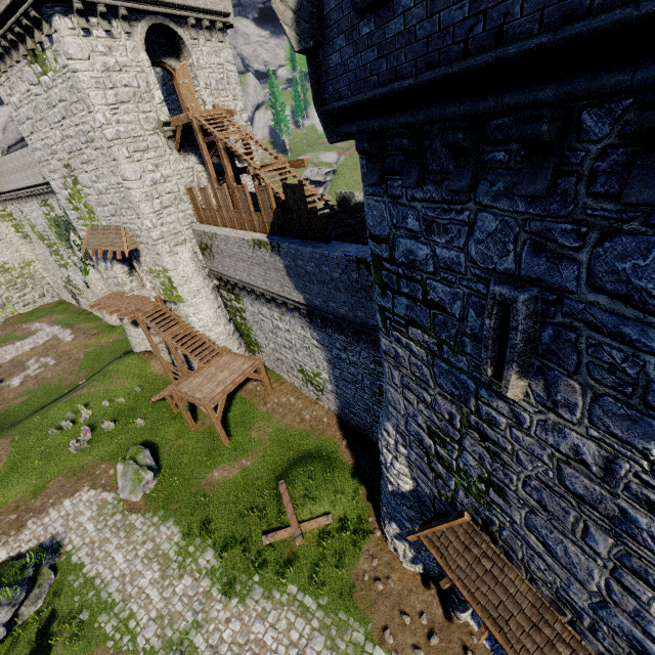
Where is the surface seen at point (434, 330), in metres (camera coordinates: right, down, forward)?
(2.05, 0.05, 6.27)

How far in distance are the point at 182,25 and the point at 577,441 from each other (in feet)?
81.9

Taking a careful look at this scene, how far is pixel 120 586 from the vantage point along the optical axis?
43.4 ft

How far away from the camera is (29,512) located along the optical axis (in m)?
17.0

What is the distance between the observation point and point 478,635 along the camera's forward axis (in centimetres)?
723

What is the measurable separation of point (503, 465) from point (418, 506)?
18.4 feet

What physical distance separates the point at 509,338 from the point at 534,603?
5.76 m

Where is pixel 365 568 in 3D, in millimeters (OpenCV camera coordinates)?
(1437, 9027, 12266)

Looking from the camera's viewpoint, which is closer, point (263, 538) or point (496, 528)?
point (496, 528)

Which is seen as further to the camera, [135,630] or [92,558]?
[92,558]

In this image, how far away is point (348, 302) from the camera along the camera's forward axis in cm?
1185

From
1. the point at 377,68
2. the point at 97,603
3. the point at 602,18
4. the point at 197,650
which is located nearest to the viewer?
the point at 602,18

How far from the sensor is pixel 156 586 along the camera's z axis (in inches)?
511

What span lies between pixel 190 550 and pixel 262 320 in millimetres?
11644

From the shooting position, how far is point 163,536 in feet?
47.9

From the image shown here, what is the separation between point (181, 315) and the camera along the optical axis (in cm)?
2120

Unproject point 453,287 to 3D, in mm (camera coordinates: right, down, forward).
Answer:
(2071, -663, 5367)

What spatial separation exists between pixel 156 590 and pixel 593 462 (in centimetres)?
1587

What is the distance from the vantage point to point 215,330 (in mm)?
21344

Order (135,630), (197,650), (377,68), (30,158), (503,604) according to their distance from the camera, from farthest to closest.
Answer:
1. (30,158)
2. (135,630)
3. (197,650)
4. (503,604)
5. (377,68)

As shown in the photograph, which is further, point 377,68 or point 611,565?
point 611,565

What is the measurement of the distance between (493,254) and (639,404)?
233 centimetres

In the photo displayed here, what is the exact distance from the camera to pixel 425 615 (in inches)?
424
